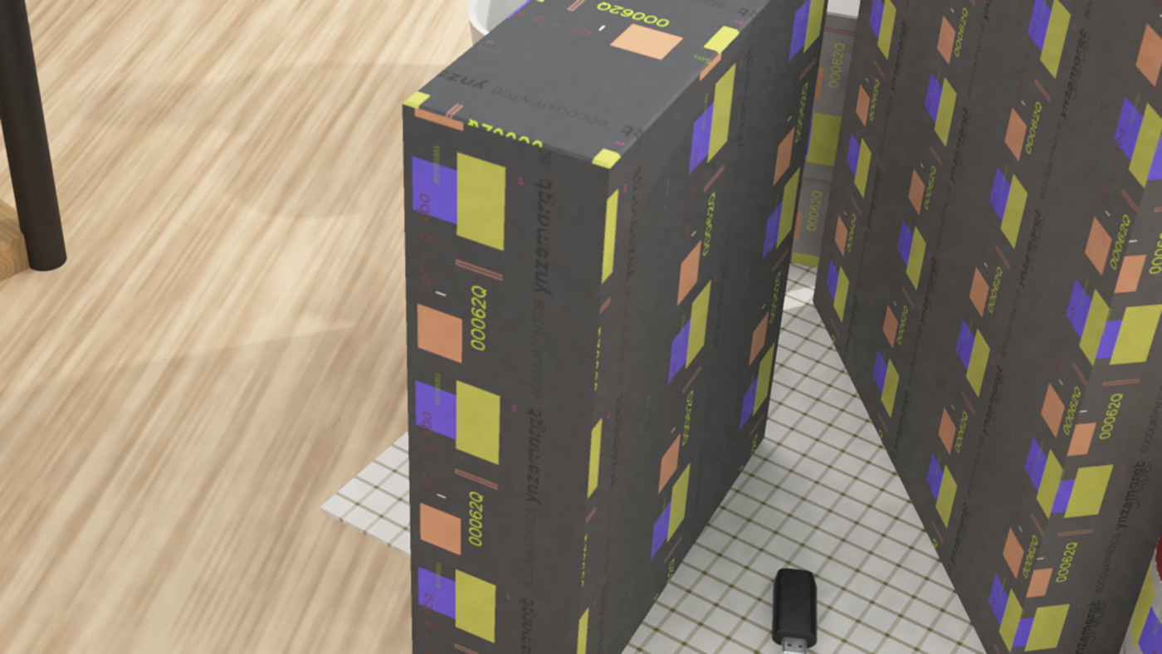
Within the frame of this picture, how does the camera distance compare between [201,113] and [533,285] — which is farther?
[201,113]

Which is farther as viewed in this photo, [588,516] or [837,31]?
[837,31]

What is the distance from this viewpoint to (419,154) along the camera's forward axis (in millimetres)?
454

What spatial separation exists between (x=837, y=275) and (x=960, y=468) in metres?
0.134

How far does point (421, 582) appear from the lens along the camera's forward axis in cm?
55.1

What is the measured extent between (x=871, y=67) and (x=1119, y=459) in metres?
0.195

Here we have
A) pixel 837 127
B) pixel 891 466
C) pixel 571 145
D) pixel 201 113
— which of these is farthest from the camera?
pixel 201 113

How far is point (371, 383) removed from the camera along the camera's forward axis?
27.22 inches

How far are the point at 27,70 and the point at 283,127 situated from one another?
0.172 m

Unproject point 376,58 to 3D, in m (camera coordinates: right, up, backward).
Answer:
(-0.105, 0.138, -0.898)

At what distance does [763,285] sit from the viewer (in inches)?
23.52

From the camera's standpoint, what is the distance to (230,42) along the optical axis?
904mm

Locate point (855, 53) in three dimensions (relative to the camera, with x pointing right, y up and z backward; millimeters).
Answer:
(105, 105, -667)

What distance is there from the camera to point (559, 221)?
444 millimetres

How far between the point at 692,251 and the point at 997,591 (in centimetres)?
16.4

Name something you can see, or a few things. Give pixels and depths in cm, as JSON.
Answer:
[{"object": "plug", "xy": [794, 611], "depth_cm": 59.2}]

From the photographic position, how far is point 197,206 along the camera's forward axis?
0.784 meters

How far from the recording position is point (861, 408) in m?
0.690
